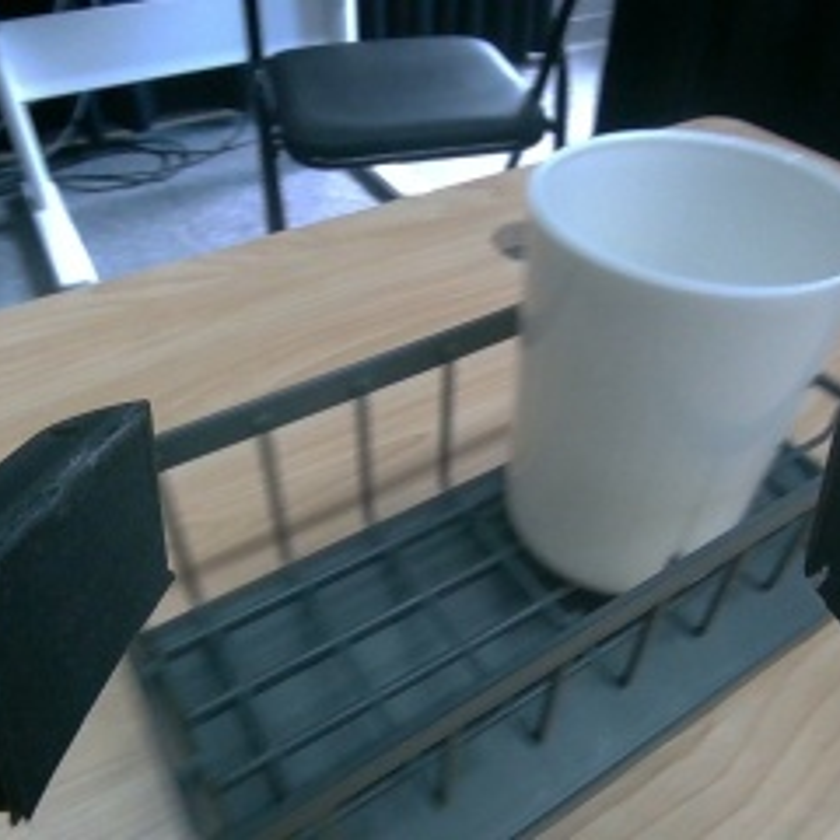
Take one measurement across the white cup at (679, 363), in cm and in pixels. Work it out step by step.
True size ~ 6.0 cm
Opposite edges: (524, 352), (814, 373)
Size in the image = sqrt((814 - 524)**2 + (373 - 352)**2) = 291 px
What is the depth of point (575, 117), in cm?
186.3
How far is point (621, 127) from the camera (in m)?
1.32
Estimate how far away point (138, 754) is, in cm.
22.3
